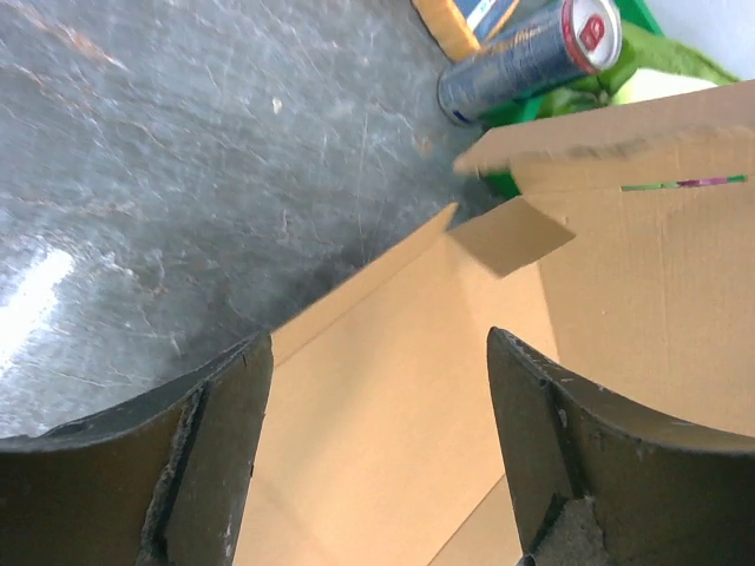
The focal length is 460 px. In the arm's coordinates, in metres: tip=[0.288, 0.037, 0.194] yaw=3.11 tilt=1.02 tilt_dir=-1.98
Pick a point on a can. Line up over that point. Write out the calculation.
Can: at (570, 40)
Spot straight below the gripper: (236, 325)
Error right in the picture ~ 0.168 m
Error up in the picture ~ 0.175 m
Picture right, in the arm's axes = (cos(yaw), sin(yaw)) = (cos(3.11), sin(3.11)) = (-1.000, 0.032)
Picture up, in the arm's axes = (-sin(yaw), cos(yaw)) = (-0.032, -1.000)
Move = error right * picture right + error up * picture up = 0.168 * (-1.000, 0.032) + 0.175 * (-0.032, -1.000) = (-0.174, -0.170) m
Goal = tip + move = (0.288, 0.037) + (-0.174, -0.170) = (0.114, -0.133) m
Length of the move = sqrt((-0.174)**2 + (-0.170)**2) = 0.243 m
Lined up before moving (within 0.02 m)? 0.243 >= 0.02, so no
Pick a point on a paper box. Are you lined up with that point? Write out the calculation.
Paper box: at (625, 282)
Spot straight below the gripper: (236, 325)
Error right in the picture ~ 0.223 m
Error up in the picture ~ 0.026 m
Picture right, in the arm's axes = (cos(yaw), sin(yaw)) = (cos(3.11), sin(3.11)) = (-1.000, 0.032)
Picture up, in the arm's axes = (-sin(yaw), cos(yaw)) = (-0.032, -1.000)
Move = error right * picture right + error up * picture up = 0.223 * (-1.000, 0.032) + 0.026 * (-0.032, -1.000) = (-0.224, -0.019) m
Goal = tip + move = (0.288, 0.037) + (-0.224, -0.019) = (0.064, 0.018) m
Length of the move = sqrt((-0.224)**2 + (-0.019)**2) = 0.225 m
Lined up (within 0.02 m)? 0.225 >= 0.02, so no
